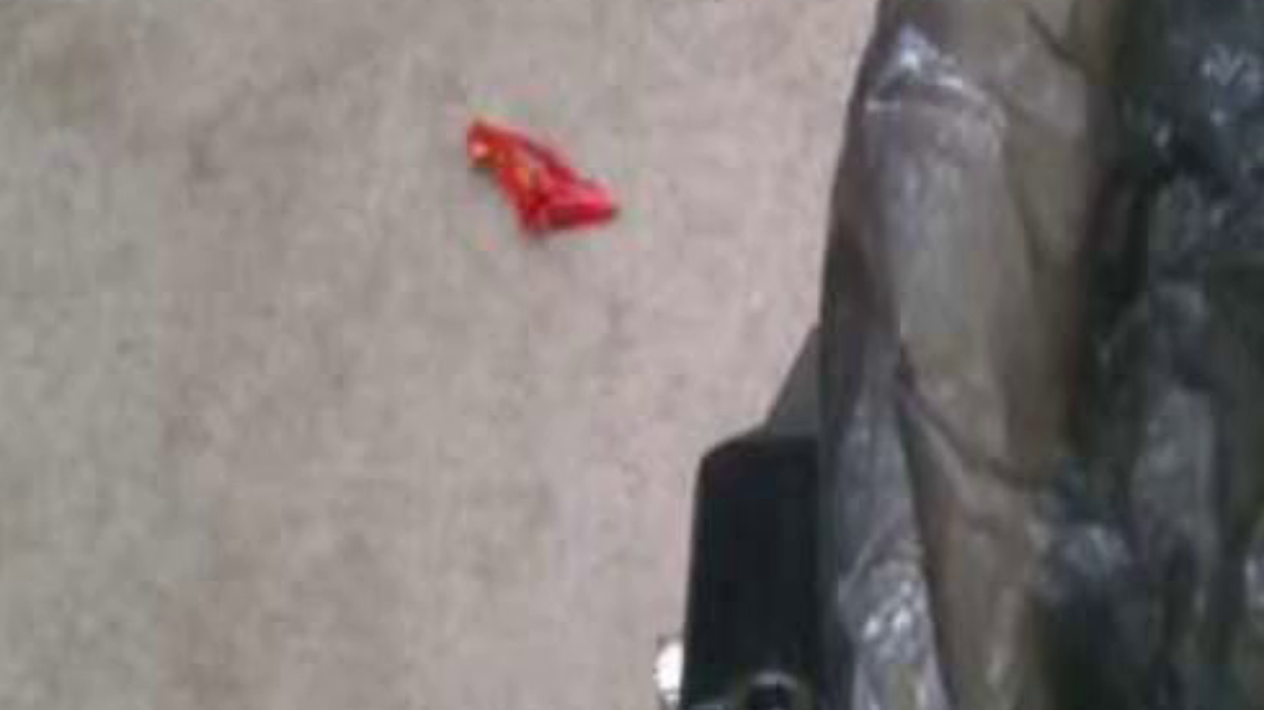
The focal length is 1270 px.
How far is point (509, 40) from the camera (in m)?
0.713
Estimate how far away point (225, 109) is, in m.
0.682
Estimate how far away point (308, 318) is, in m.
0.621
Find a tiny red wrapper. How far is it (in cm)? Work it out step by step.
Pixel: (537, 182)
Edges: (465, 134), (593, 229)
Span in pixels = sqrt((593 - 465)^2 + (229 - 134)^2) = 159 px
Physical span ≈ 8.1 cm
Distance from the camera = focal length * physical span / span in pixels = 1270 * 8.1 / 159 = 64.7 cm
